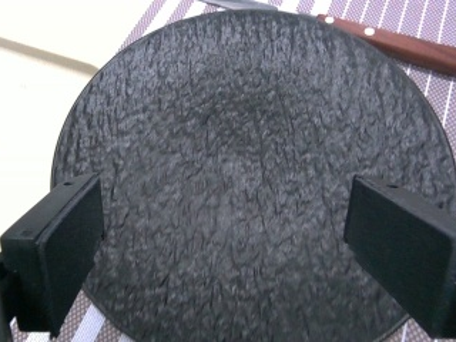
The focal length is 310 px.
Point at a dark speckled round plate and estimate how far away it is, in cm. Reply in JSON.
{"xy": [230, 123], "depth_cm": 18.6}
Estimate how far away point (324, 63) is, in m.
0.189
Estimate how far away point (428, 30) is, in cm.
21.5
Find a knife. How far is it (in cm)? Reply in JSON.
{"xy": [443, 59], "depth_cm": 19.0}
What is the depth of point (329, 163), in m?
0.167
